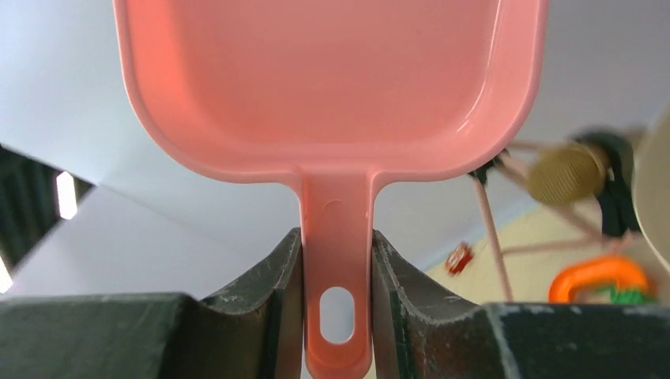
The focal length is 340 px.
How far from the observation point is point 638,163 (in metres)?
0.244

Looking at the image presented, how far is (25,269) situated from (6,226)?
6.787 feet

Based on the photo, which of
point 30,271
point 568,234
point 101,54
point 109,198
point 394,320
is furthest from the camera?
point 109,198

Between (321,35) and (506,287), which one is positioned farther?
(506,287)

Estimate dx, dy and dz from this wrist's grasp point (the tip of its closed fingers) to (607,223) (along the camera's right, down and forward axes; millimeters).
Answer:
(231, -1, 144)

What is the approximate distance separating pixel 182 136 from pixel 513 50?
124 mm

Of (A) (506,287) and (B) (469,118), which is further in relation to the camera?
(A) (506,287)

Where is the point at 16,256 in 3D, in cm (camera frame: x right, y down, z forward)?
(-234.1, 44.7, 244.9)

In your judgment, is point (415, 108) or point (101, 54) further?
point (101, 54)

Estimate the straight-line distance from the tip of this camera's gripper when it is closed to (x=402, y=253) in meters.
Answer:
0.809

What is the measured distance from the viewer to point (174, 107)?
4.90 inches

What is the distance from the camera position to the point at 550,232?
600mm

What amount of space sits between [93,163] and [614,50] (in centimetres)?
117.2

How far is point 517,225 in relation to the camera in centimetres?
68.2

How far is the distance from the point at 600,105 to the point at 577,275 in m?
0.284

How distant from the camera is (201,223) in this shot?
1.054 metres

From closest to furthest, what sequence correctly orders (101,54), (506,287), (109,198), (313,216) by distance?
1. (313,216)
2. (506,287)
3. (101,54)
4. (109,198)

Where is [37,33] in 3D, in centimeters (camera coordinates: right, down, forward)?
(-62.6, -33.2, 70.0)

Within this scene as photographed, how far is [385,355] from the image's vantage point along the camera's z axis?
9.0 cm

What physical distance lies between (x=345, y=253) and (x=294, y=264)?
0.025 meters

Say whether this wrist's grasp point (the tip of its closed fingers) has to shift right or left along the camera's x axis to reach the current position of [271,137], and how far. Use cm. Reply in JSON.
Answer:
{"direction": "left", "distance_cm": 2.6}

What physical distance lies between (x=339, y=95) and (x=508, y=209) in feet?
2.269

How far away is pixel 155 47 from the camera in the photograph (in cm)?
12.0

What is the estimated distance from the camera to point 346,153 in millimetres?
133

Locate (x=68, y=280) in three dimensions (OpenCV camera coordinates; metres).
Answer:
(-0.726, 0.230, 0.901)

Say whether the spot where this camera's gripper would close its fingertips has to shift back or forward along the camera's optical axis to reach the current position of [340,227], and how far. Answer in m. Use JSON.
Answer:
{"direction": "back", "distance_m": 0.026}

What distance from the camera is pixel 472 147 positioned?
12.7 cm
